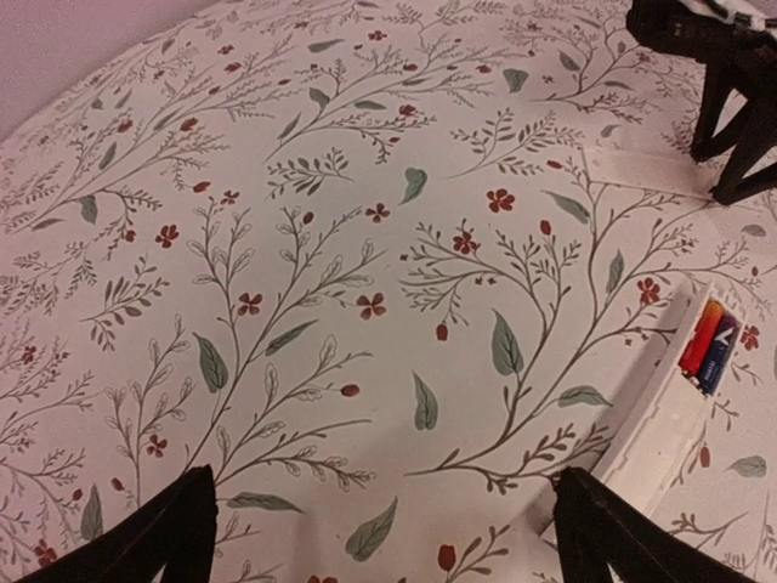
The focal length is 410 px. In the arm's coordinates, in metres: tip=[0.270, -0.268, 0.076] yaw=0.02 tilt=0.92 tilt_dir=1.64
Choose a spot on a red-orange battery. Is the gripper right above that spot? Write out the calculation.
Red-orange battery: pixel (695, 352)
Going straight down, the gripper lands at: (397, 490)
Error right in the image ≈ 0.138 m
Error up in the image ≈ 0.045 m
Image right, in the arm's axes = (cos(yaw), sin(yaw)) = (cos(0.02), sin(0.02)) = (1.000, 0.020)
Image up, in the arm's axes = (-sin(yaw), cos(yaw)) = (-0.020, 1.000)
Move = error right × image right + error up × image up = 0.138 × (1.000, 0.020) + 0.045 × (-0.020, 1.000) = (0.137, 0.048) m
Target = tip + move = (0.270, -0.268) + (0.137, 0.048) = (0.407, -0.220) m
Length of the move = √(0.137² + 0.048²) = 0.145 m
Lined up (within 0.02 m)? 0.145 ≥ 0.02, so no
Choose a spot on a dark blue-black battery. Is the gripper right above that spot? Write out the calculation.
Dark blue-black battery: pixel (721, 346)
Going straight down, the gripper lands at: (397, 490)
Error right in the image ≈ 0.154 m
Error up in the image ≈ 0.046 m
Image right, in the arm's axes = (cos(yaw), sin(yaw)) = (cos(0.02), sin(0.02)) = (1.000, 0.020)
Image up, in the arm's axes = (-sin(yaw), cos(yaw)) = (-0.020, 1.000)
Move = error right × image right + error up × image up = 0.154 × (1.000, 0.020) + 0.046 × (-0.020, 1.000) = (0.153, 0.049) m
Target = tip + move = (0.270, -0.268) + (0.153, 0.049) = (0.423, -0.219) m
Length of the move = √(0.153² + 0.049²) = 0.161 m
Lined up (within 0.02 m)? 0.161 ≥ 0.02, so no
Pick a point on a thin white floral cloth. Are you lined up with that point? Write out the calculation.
Thin white floral cloth: pixel (317, 258)
Going straight down, the gripper lands at: (397, 490)
Error right in the image ≈ -0.040 m
Error up in the image ≈ 0.113 m
Image right, in the arm's axes = (cos(yaw), sin(yaw)) = (cos(0.02), sin(0.02)) = (1.000, 0.020)
Image up, in the arm's axes = (-sin(yaw), cos(yaw)) = (-0.020, 1.000)
Move = error right × image right + error up × image up = -0.040 × (1.000, 0.020) + 0.113 × (-0.020, 1.000) = (-0.042, 0.112) m
Target = tip + move = (0.270, -0.268) + (-0.042, 0.112) = (0.228, -0.156) m
Length of the move = √((-0.042)² + 0.112²) = 0.120 m
Lined up (within 0.02 m)? 0.120 ≥ 0.02, so no
